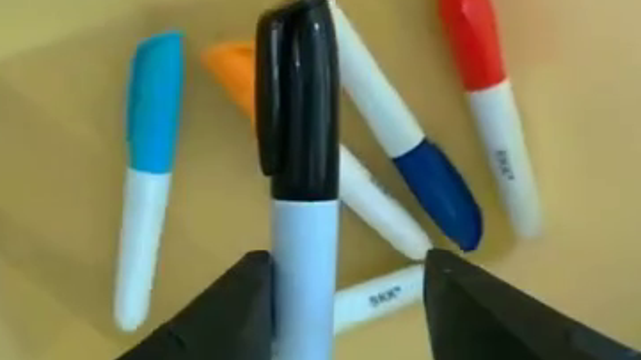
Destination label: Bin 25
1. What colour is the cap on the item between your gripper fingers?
The cap is black.
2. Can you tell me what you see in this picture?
I see several white-bodied markers with differently coloured caps scattered on a tan surface, with one upright between my dark gripper fingers.
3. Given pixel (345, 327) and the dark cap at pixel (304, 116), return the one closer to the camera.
the dark cap at pixel (304, 116)
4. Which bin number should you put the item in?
It should go in bin 25.
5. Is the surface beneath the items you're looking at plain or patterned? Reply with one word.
Plain
